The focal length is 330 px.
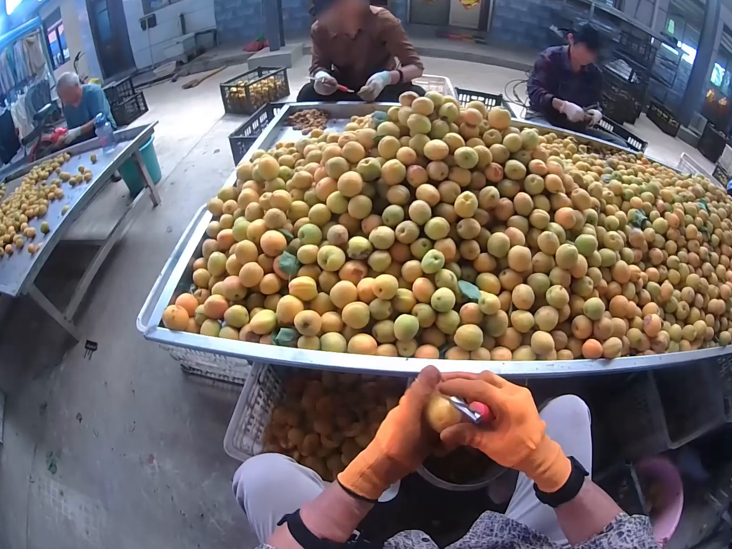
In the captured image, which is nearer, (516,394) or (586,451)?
(516,394)

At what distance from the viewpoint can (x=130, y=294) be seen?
1230 mm

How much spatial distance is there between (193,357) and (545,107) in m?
1.699

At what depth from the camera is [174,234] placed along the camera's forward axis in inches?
51.62

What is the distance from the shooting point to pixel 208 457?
0.755 metres

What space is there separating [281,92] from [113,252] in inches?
65.97

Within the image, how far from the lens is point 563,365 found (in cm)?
46.8

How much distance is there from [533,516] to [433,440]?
0.857 feet

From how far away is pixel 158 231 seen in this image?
1.315 meters

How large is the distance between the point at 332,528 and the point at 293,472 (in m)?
0.111

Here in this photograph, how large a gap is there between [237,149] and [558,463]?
1.501 m

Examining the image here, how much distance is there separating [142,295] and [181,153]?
1013 mm

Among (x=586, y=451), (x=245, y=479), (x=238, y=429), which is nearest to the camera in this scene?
(x=245, y=479)

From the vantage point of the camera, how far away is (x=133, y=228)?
1.265 metres

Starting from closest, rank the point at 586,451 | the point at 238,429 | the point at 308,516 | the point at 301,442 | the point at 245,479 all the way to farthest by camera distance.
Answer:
the point at 308,516, the point at 245,479, the point at 586,451, the point at 238,429, the point at 301,442

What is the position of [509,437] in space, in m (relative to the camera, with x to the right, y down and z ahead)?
(0.137, 0.157, 0.264)

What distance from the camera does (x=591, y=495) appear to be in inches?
9.06

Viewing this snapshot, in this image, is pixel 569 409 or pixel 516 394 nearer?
pixel 516 394

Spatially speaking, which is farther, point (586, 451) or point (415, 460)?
point (586, 451)

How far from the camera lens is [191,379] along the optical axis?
3.019 feet

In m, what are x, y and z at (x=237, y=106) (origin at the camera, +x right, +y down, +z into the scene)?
(-0.916, -1.195, 1.973)

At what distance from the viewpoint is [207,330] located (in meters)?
0.538

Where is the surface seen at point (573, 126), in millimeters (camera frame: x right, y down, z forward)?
(1000, -724, 1229)
